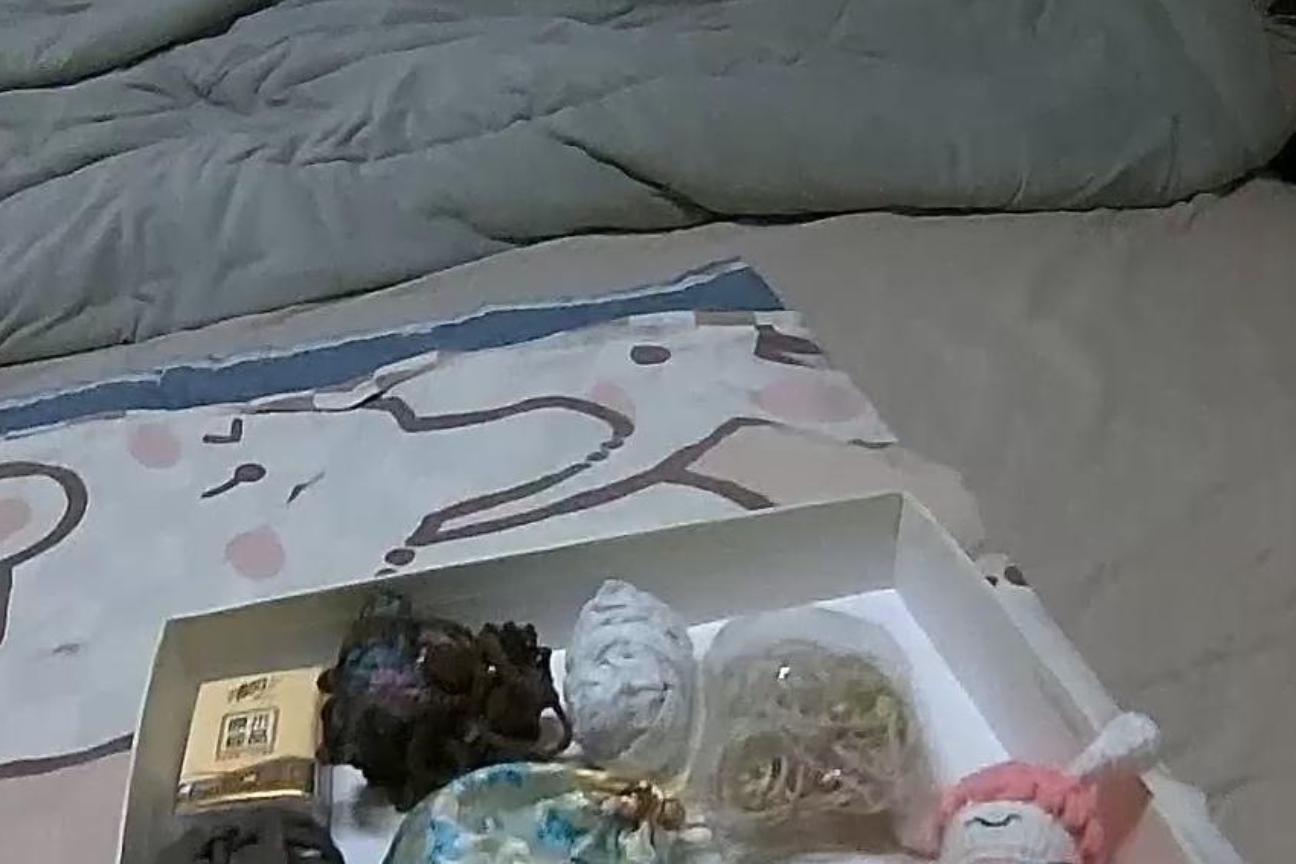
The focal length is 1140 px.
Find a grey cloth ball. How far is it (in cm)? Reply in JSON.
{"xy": [627, 672], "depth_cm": 39.6}
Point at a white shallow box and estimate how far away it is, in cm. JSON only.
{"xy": [917, 534], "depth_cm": 46.3}
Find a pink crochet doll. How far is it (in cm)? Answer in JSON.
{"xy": [994, 860], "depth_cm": 31.4}
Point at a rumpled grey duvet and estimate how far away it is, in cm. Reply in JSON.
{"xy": [362, 131], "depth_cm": 80.8}
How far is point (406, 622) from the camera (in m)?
0.406
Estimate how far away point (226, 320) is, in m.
0.776
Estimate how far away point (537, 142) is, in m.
0.826
